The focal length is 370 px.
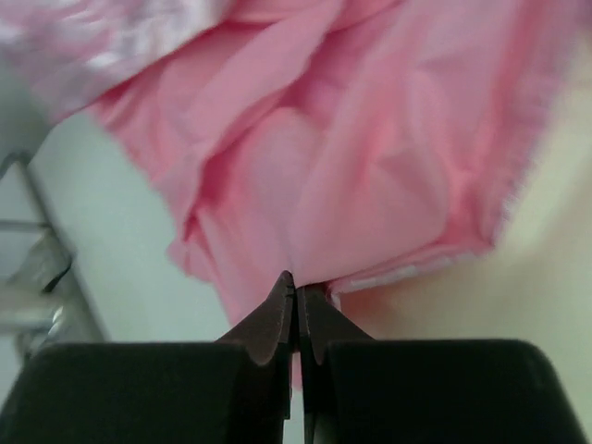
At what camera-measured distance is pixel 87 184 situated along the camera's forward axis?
49.7cm

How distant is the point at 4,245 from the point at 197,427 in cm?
68.9

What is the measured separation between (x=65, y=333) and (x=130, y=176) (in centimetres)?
20.9

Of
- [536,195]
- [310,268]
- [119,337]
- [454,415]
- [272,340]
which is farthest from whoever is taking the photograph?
[119,337]

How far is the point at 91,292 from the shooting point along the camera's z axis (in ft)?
1.440

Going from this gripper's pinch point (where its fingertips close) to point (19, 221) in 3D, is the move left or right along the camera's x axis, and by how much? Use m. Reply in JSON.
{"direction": "left", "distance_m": 0.428}

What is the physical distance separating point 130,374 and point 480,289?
0.251m

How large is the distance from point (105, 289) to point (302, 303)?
0.399 metres

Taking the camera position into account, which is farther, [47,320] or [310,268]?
[47,320]

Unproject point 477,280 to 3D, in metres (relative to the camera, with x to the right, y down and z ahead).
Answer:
(0.119, 0.038, 0.243)

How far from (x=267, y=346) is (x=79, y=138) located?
0.583 m

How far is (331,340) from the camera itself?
0.078m

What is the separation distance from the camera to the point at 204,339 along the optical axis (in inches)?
13.34

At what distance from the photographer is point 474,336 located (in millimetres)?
236

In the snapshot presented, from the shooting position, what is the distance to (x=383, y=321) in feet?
0.870

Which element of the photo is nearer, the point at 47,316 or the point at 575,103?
the point at 575,103

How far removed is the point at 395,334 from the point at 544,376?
24.0cm

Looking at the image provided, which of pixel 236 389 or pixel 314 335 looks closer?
pixel 236 389

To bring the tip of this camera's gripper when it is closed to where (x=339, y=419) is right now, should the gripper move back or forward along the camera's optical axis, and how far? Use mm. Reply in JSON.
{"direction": "back", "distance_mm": 116}

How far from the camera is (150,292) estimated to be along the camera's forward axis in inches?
15.34

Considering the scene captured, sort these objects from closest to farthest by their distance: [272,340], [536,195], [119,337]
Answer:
[272,340] → [536,195] → [119,337]

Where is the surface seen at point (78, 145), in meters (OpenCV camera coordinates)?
(-0.329, -0.116, 0.533)

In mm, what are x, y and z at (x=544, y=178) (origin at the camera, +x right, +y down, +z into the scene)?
(161, -31, 238)

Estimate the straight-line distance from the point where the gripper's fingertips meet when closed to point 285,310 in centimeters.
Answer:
4.8

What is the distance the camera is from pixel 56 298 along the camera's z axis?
46.3 cm

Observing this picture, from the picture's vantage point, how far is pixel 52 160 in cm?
55.9

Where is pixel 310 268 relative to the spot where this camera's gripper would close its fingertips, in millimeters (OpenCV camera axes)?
(6, -5, -1)
